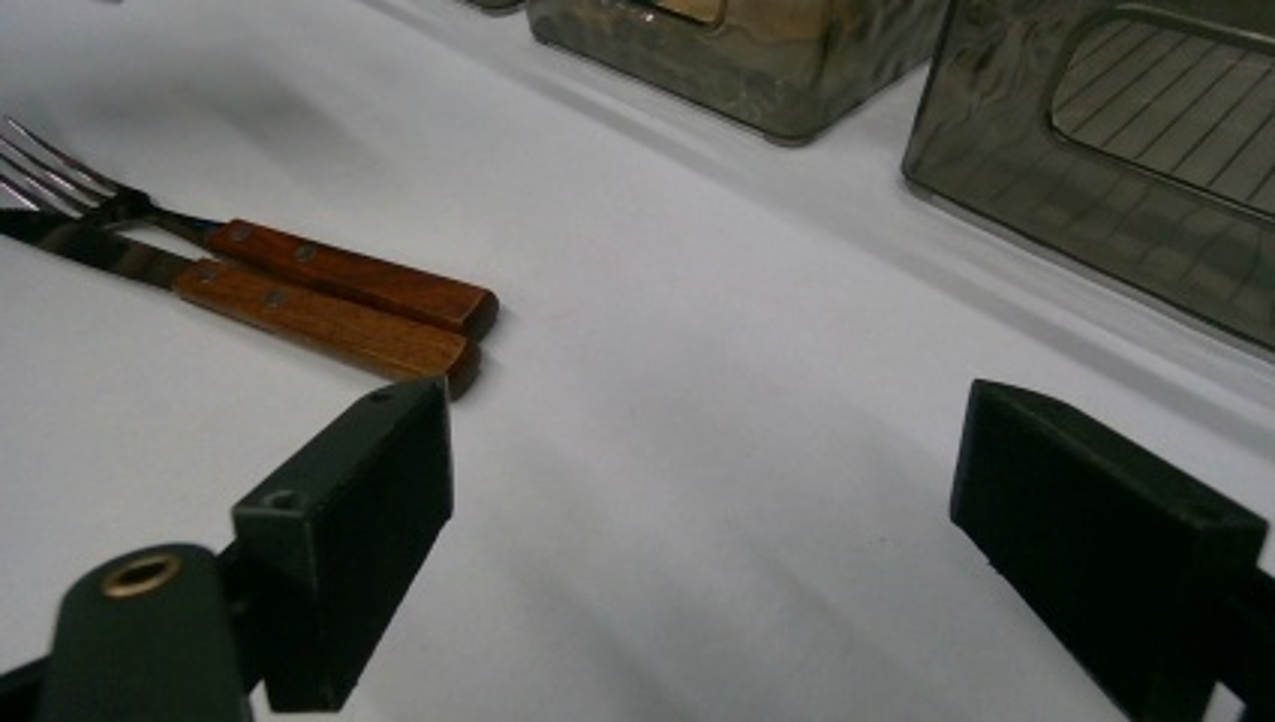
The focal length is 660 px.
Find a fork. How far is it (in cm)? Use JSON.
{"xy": [82, 194], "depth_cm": 22.6}
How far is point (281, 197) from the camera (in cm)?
22.4
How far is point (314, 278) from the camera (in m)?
0.18
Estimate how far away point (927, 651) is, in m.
0.12
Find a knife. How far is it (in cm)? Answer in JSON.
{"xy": [395, 347], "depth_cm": 16.0}
